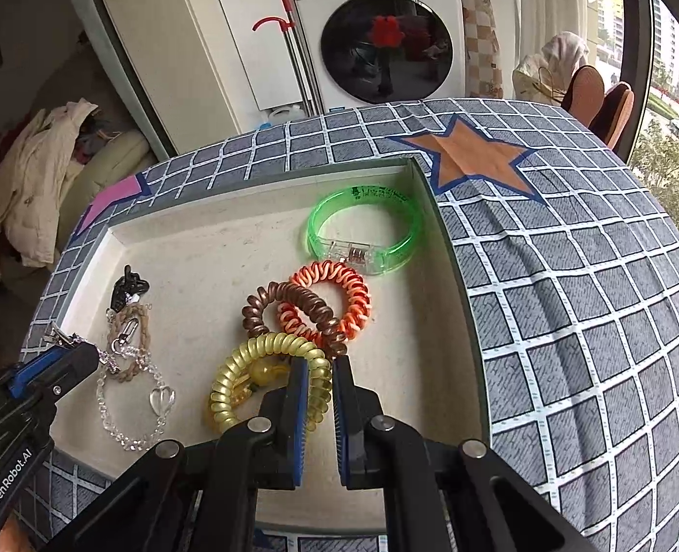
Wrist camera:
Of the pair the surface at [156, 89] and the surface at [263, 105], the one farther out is the surface at [263, 105].
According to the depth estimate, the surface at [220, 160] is 32.0 centimetres from the camera.
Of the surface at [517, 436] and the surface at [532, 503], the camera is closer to the surface at [532, 503].
